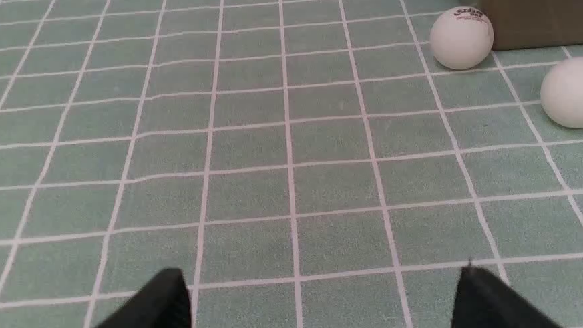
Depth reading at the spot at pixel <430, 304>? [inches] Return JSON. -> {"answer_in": 10.6}
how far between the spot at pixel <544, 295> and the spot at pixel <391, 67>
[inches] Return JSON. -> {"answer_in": 7.6}
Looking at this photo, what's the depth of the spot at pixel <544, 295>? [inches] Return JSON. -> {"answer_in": 10.6}
